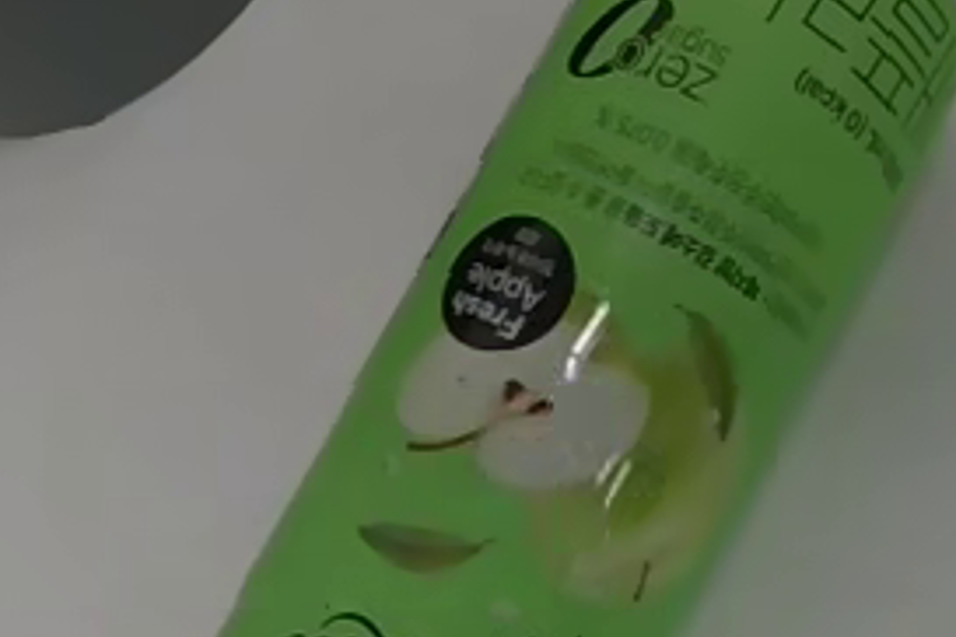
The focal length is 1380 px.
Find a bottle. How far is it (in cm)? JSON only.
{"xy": [551, 442], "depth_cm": 19.4}
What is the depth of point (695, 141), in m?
0.20
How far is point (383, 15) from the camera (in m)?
0.32
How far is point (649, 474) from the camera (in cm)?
19.6
